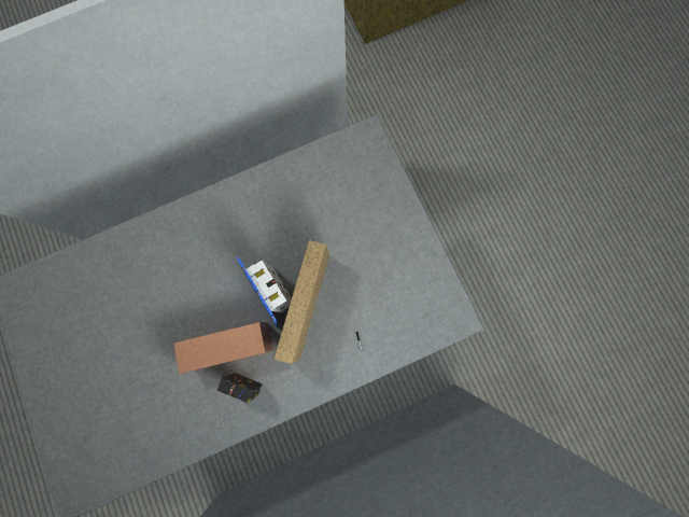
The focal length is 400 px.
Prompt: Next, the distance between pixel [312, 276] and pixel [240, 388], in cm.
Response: 26.2

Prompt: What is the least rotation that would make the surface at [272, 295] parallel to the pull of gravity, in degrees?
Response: 90

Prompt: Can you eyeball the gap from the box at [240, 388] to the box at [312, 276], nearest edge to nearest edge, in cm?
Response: 7.8

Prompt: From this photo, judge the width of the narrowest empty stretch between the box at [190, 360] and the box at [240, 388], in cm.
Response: 2.6

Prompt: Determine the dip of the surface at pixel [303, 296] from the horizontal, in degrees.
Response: 1

